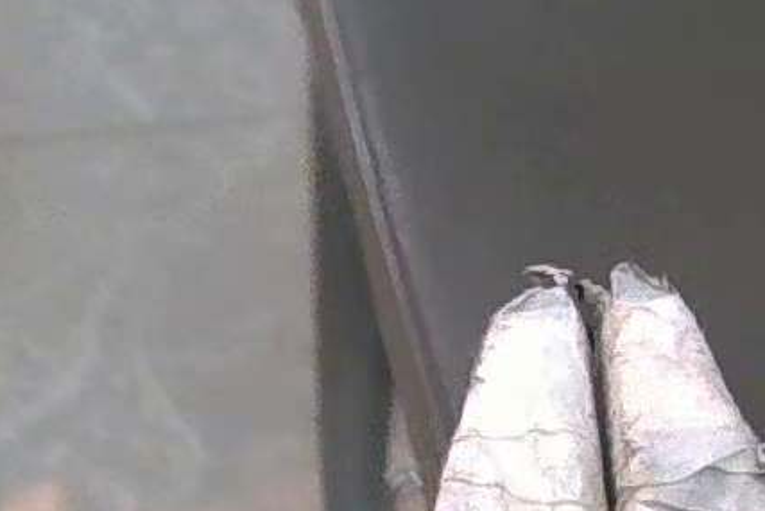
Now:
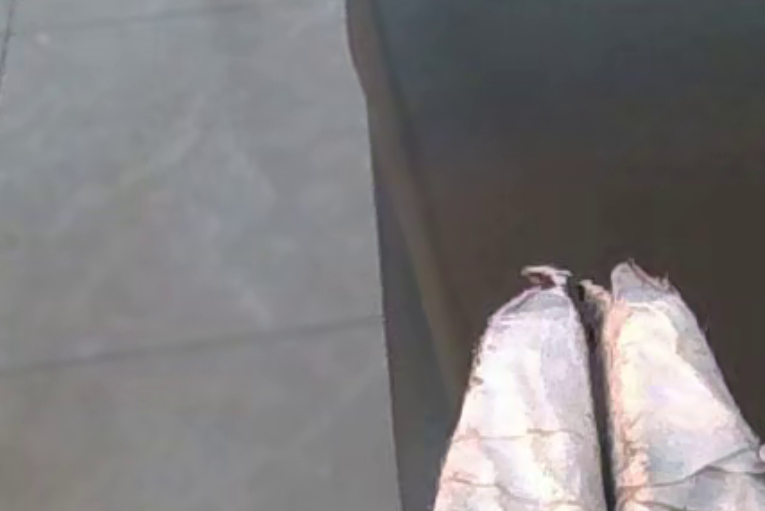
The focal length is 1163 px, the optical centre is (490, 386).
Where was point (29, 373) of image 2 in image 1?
out of view
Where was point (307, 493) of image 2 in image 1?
[186, 256]
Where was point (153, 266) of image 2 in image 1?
[37, 65]
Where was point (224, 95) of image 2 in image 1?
out of view
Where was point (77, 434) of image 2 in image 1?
out of view
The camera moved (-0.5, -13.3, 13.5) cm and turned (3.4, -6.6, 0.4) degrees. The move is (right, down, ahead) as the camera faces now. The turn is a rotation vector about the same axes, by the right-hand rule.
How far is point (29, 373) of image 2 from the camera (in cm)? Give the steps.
Same point in image 1: out of view, so can't triangulate
Depth by eye ≈ 95.7 cm
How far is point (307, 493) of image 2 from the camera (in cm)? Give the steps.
Same point in image 1: (186, 256)
Lens distortion: small
Corrected for the turn = (186, 256) rotated by (-3.4, 6.6, -0.4) degrees = (326, 329)
Disparity in y = 329 - 493 = -164 px
Pixels from centre = 329 - 386 = -57 px
Depth = (focal length · move down - pixels from centre · move ahead) / disparity = (1163 · (-13.3) - (-57) · 13.5) / (-164) = (-15467.9 - (-769.5)) / (-164) = -14698.4 / (-164) = 89.6 cm
